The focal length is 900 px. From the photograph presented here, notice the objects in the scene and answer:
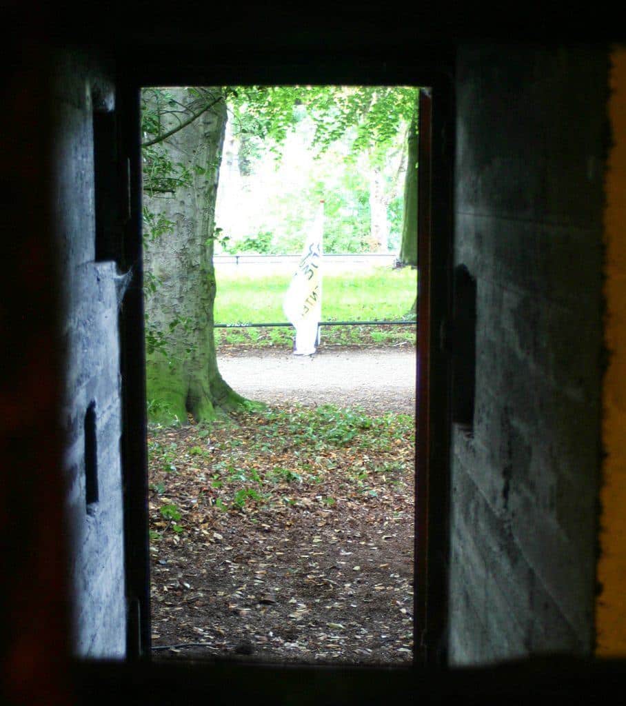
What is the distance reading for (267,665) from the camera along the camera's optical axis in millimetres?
2662

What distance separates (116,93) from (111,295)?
0.98m

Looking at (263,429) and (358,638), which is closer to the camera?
(358,638)

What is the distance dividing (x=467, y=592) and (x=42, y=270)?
7.36 feet

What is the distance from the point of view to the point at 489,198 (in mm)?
3479

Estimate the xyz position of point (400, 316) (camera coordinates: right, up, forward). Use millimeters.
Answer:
(1791, 751, 18422)

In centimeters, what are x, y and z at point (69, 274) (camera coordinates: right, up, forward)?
(-95, 31, 351)

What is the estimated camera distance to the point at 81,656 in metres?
3.42

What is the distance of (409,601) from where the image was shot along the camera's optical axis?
22.7ft

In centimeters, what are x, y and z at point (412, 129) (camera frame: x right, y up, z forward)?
(72, 160, 649)

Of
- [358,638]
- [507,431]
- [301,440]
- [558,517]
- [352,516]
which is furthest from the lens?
[301,440]

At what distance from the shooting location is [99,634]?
3869mm

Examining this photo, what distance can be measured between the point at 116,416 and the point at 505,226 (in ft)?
7.28

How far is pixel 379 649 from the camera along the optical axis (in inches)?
244

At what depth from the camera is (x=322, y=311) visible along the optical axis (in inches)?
744

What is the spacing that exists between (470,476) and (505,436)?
74 cm

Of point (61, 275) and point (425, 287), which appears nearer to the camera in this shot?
point (61, 275)

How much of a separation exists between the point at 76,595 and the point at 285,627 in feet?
10.9

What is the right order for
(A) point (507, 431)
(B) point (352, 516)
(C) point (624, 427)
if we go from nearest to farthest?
(C) point (624, 427)
(A) point (507, 431)
(B) point (352, 516)

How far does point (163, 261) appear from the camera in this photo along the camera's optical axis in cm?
1033

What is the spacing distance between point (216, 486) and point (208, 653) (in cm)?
300

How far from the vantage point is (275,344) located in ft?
52.5

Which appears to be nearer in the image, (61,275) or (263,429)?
(61,275)
